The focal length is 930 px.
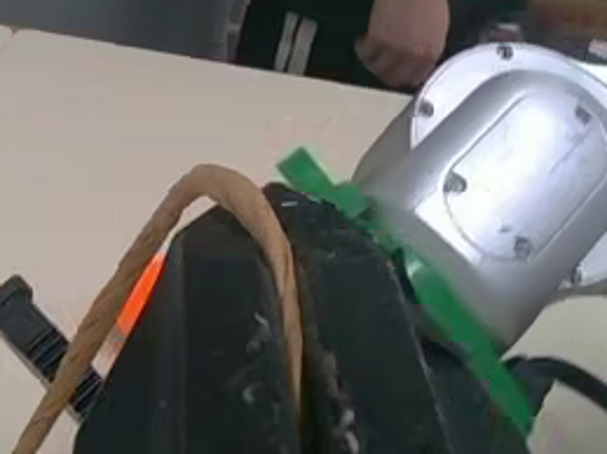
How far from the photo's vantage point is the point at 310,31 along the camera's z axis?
3.243ft

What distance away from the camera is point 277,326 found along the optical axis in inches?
2.68

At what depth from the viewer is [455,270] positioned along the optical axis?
192mm

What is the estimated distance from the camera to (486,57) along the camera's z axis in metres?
0.22

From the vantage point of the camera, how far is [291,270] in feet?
0.24

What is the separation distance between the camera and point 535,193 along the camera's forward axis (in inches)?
7.85

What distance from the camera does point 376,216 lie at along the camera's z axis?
19.8cm

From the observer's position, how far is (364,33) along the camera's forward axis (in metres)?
0.94

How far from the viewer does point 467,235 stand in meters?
0.19

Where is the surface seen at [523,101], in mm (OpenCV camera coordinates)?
(47, -28, 207)
